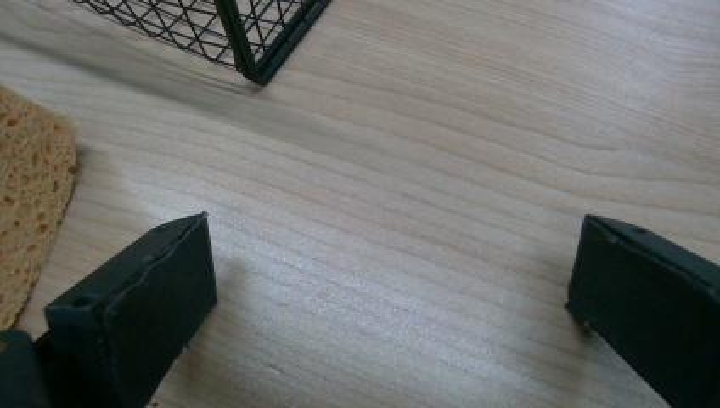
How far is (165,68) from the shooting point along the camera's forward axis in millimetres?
133

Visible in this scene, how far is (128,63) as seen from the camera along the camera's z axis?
134mm

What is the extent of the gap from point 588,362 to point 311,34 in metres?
0.137

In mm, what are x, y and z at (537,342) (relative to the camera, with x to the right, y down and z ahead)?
(44, 34, 91)

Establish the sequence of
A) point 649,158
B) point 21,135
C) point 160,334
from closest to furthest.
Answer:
point 160,334 → point 21,135 → point 649,158

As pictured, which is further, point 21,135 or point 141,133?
point 141,133

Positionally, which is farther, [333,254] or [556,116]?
[556,116]

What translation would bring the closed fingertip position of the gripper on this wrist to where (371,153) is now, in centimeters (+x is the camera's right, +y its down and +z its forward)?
(-0.5, -2.2, 0.4)

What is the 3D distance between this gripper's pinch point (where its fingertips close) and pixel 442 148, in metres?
0.030

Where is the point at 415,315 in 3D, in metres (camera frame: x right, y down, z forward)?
(0.014, 0.028, 0.094)

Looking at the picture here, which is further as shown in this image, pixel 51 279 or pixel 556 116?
pixel 556 116

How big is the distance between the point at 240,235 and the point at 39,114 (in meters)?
0.062

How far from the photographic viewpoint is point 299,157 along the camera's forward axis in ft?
0.379

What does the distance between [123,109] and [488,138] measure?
12.2 centimetres

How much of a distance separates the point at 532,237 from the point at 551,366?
3.3 cm

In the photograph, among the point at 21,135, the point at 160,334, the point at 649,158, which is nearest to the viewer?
the point at 160,334

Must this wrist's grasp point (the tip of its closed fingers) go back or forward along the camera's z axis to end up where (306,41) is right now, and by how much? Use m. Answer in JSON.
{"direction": "forward", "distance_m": 0.027}

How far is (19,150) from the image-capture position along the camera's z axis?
0.093m

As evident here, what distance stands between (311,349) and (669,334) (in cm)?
7.2

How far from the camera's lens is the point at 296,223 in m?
0.105

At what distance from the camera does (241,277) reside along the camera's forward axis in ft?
0.323

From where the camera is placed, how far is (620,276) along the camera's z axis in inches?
2.80

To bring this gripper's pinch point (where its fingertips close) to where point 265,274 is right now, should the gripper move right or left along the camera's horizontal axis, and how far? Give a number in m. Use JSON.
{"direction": "left", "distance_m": 0.034}

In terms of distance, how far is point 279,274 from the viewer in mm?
99

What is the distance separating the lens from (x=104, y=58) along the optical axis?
13.6cm

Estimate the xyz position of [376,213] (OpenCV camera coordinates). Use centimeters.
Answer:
(0.5, 0.3, 10.7)

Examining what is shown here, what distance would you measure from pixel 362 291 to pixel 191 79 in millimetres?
97
